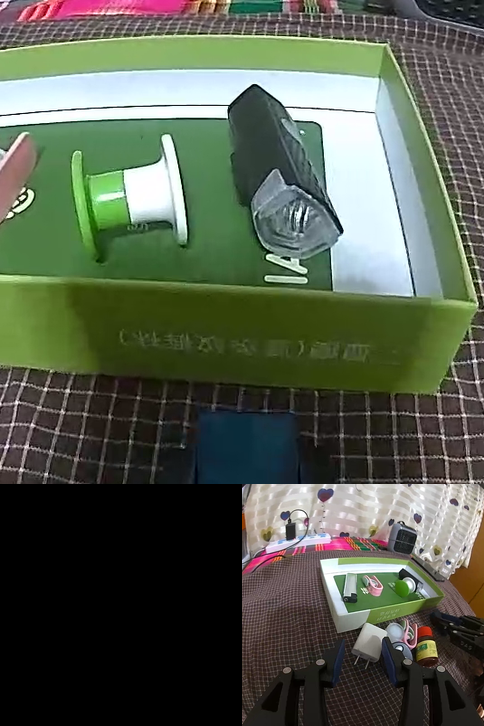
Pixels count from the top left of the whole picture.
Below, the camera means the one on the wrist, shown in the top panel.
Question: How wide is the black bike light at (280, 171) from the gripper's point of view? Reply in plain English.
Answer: I'd say 2.4 centimeters.

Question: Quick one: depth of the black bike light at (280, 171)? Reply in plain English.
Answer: Depth: 15.3 centimeters.

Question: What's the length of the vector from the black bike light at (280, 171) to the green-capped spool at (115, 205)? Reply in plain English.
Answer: Best guess: 4.8 centimeters.

